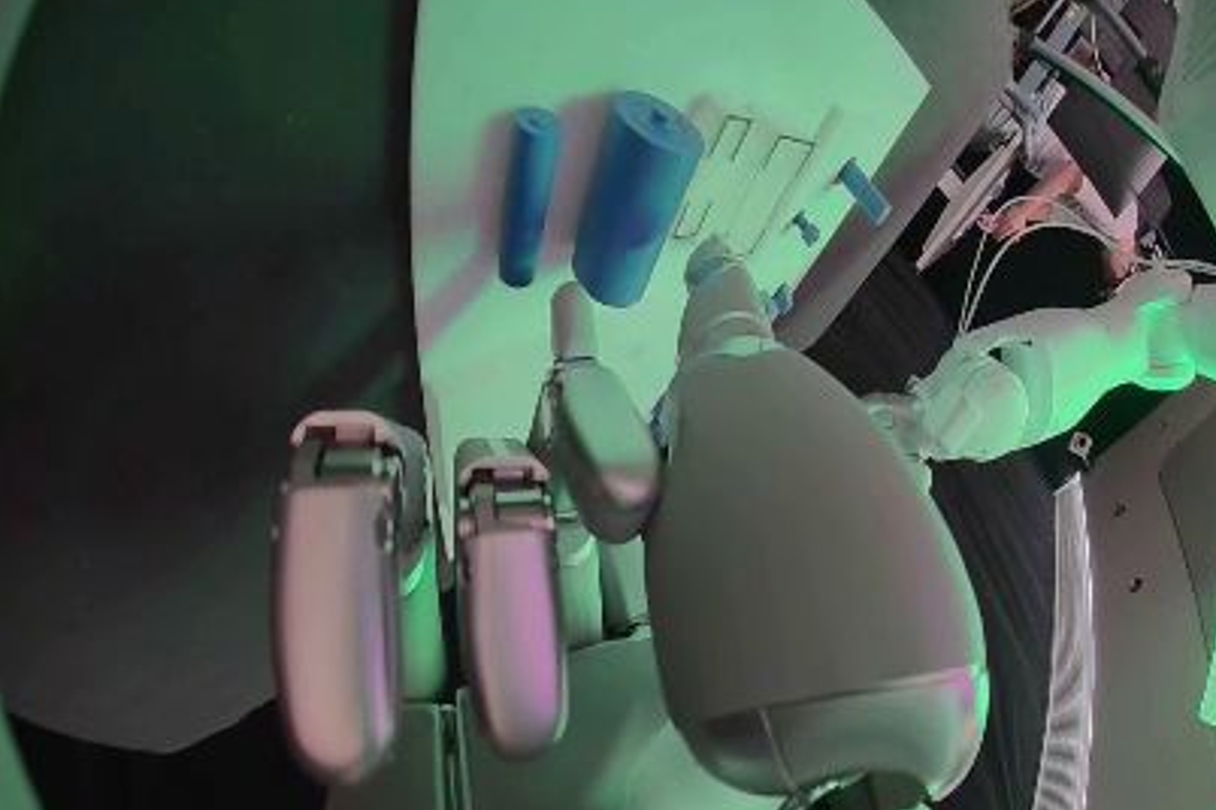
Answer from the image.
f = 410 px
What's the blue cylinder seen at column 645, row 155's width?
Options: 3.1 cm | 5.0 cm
3.1 cm
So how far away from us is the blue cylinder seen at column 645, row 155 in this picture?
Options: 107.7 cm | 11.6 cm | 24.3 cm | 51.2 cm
11.6 cm
